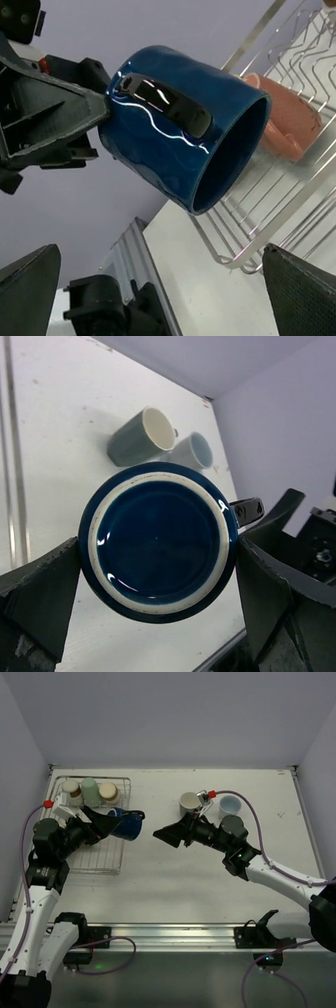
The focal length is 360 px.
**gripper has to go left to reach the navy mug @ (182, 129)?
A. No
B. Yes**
A. No

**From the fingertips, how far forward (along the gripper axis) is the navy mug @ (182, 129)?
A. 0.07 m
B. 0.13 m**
A. 0.07 m

